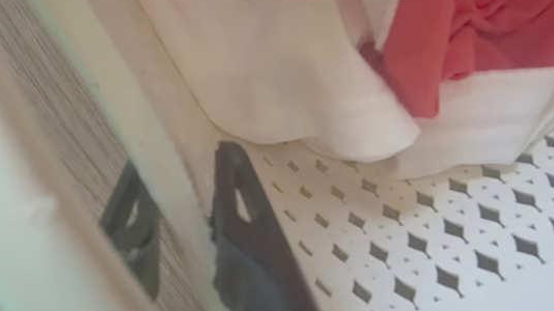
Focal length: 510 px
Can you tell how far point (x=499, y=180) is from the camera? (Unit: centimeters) About 18.2 centimeters from the camera.
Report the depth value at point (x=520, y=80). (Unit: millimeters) Roughly 170 millimeters.
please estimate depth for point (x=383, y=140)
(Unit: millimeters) About 147 millimeters from the camera.
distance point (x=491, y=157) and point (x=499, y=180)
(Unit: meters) I get 0.008 meters.
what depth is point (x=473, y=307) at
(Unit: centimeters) 15.3 centimeters, roughly.
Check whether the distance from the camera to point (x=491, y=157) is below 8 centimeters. No.
